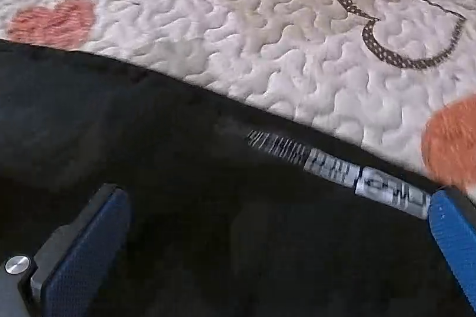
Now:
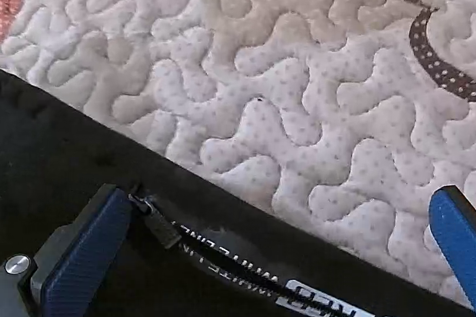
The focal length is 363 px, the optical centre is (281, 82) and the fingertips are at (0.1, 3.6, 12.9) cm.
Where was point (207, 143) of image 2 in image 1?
[250, 97]
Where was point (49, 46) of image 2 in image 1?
[127, 47]
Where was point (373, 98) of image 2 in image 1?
[343, 68]
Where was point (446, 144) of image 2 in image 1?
[388, 90]
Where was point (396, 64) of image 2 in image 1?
[355, 50]
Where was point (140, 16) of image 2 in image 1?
[194, 27]
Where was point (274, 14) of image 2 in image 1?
[281, 26]
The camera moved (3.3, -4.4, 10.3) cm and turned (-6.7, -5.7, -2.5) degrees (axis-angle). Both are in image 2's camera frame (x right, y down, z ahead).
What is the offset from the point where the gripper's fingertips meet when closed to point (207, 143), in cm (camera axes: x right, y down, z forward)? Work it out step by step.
In image 1: (250, 97)
Lens distortion: small
With the camera's turn undone = (250, 97) rotated by (6.7, 5.7, 2.5) degrees = (286, 54)
Disparity in y = 54 − 143 = -89 px
Pixels from centre = 54 − 82 = -28 px
Depth = (focal length × move down − pixels from centre × move ahead) ÷ disparity = (363 × (-4.4) − (-28) × 10.3) ÷ (-89) = (-1597.2 − (-288.4)) ÷ (-89) = -1308.8 ÷ (-89) = 14.7 cm
Right of the camera = (x − centre x) × depth ÷ focal length = (207 − 281) × 14.7 ÷ 363 = -3.0 cm
Down from the camera = (y − centre y) × depth ÷ focal length = (143 − 82) × 14.7 ÷ 363 = 2.5 cm
From the fingertips = (right, down, depth) − fingertips = (-3.0, 2.5, 14.7) − (0.1, 3.6, 12.9) = (-3.1, -1.1, 1.8) cm
Would closing now pinch that exact spot? no
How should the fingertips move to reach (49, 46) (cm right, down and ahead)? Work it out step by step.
In image 1: (127, 47)
Lens distortion: too large to triangulate
Estimated depth ≈ 16.2 cm
Right of the camera ≈ -12.2 cm
Down from the camera ≈ -1.9 cm
From the fingertips = (right, down, depth) − fingertips = (-12.2, -1.9, 16.2) − (0.1, 3.6, 12.9) = (-12.3, -5.5, 3.3) cm
Would closing now pinch that exact spot? no
